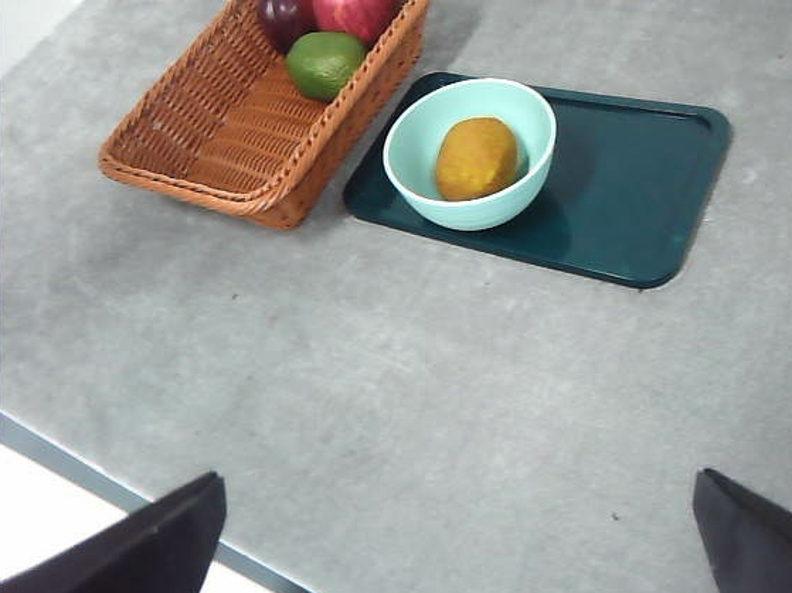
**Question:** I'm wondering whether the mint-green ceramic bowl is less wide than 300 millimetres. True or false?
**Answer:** true

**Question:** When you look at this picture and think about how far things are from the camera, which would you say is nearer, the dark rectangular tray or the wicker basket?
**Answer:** the dark rectangular tray

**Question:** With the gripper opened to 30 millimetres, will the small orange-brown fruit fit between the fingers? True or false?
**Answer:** false

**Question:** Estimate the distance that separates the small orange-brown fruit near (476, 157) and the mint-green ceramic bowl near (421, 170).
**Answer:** ~54 millimetres

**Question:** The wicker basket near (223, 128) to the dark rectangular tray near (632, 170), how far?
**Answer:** ~368 millimetres

